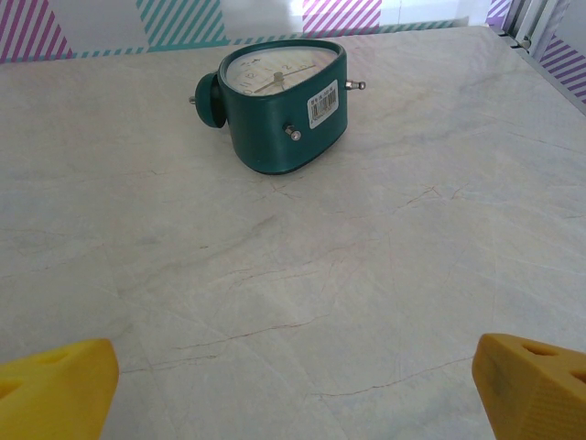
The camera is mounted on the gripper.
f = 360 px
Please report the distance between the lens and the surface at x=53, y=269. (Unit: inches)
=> It's 7.8 inches away.
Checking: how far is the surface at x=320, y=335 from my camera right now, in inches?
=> Somewhere near 6.6 inches.
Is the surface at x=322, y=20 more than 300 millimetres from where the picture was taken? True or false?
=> True.
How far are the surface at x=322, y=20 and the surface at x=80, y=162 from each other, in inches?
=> About 11.9 inches apart.
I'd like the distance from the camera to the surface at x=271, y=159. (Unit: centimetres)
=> About 22.7 centimetres from the camera.
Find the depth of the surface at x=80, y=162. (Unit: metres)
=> I'd say 0.257 metres.
